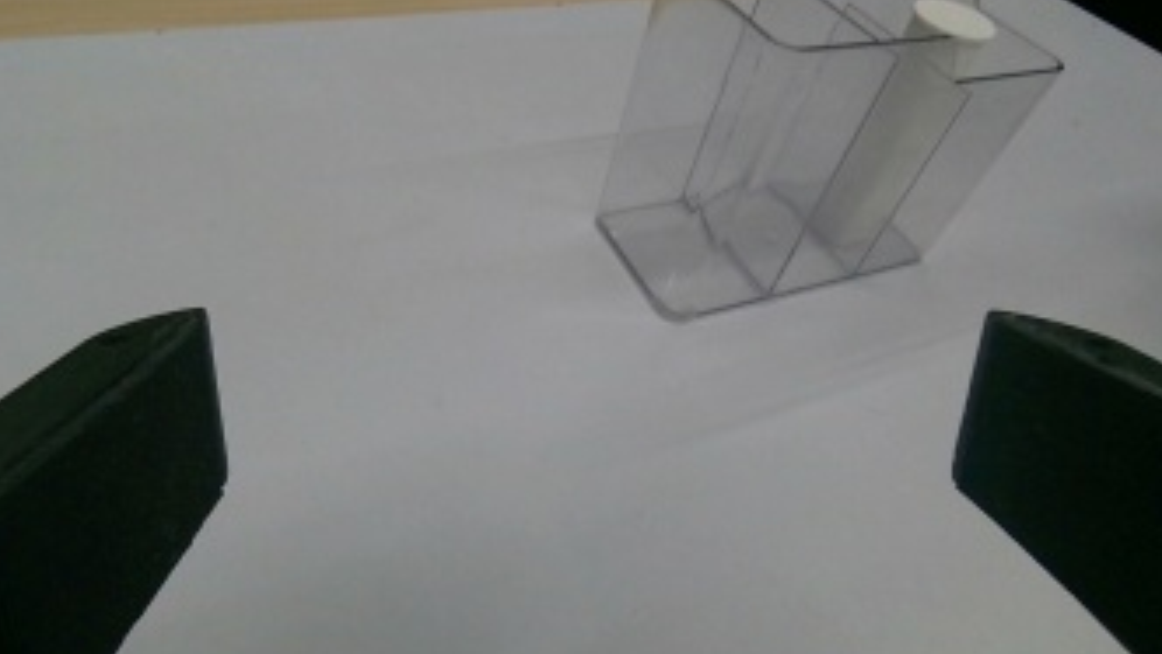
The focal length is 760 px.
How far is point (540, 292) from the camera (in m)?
0.26
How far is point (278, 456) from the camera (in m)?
0.20
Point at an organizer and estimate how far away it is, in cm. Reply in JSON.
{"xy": [834, 92], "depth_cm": 20.4}
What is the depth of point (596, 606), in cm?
18.9
